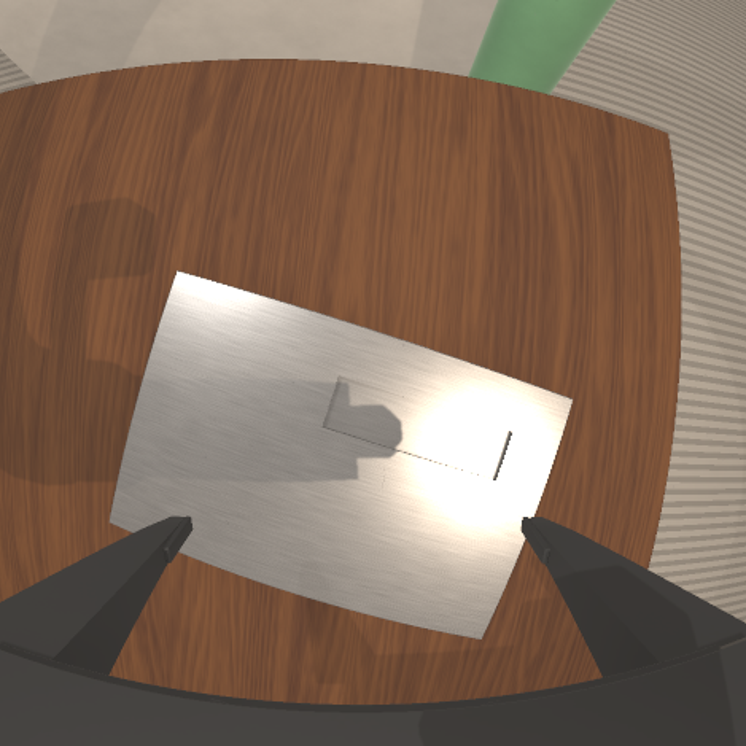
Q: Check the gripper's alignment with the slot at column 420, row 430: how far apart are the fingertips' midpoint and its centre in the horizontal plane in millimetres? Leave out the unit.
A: 34
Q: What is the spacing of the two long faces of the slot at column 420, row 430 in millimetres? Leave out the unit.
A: 24
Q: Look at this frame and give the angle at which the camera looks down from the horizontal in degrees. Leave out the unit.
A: 87
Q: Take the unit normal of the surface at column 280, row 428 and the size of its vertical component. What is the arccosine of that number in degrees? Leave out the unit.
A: 0
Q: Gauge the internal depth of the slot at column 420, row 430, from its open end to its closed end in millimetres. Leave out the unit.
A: 4
